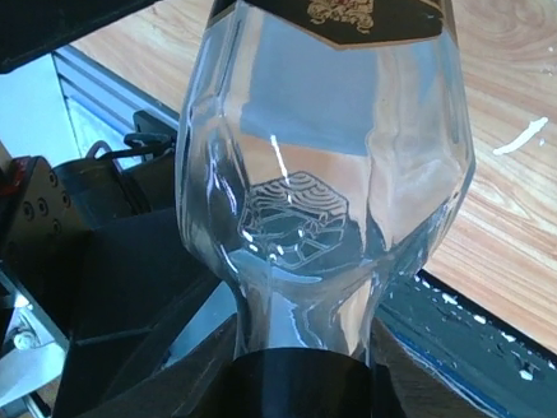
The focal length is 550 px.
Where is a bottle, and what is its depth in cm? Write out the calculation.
Location: (325, 170)
Endpoints: (181, 155), (472, 155)
Apparent size = 472 - 181 = 291 px
Real size: about 6.5 cm
Distance from the camera = focal length * real size / apparent size = 550 * 6.5 / 291 = 12.3 cm
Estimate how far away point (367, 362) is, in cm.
11.5
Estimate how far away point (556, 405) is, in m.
0.321
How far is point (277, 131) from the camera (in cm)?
11.4
